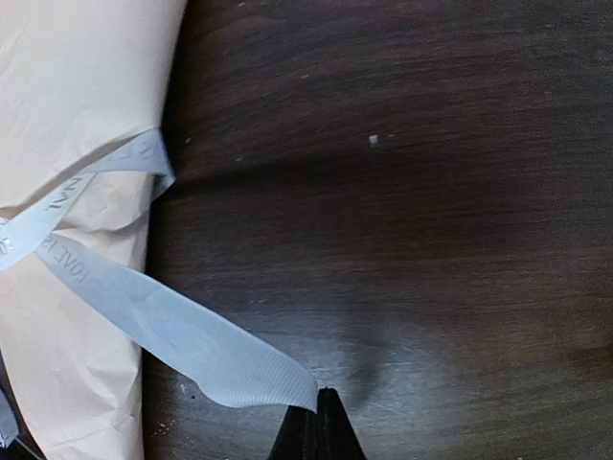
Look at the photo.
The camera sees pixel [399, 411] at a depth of one hundred fifty-five millimetres.
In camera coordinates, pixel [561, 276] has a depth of one hundred twenty-eight millimetres.
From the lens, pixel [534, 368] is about one hundred thirty-three millimetres away.
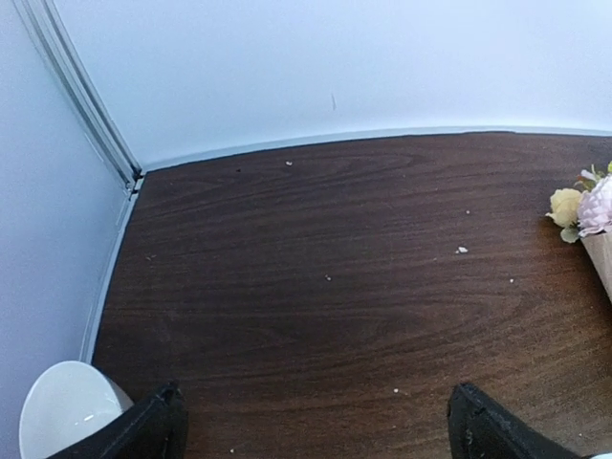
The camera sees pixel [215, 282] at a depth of two hundred eighty-six millimetres.
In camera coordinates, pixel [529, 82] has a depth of three hundred thirty-six millimetres.
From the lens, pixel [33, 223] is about two hundred fifty-one millimetres away.
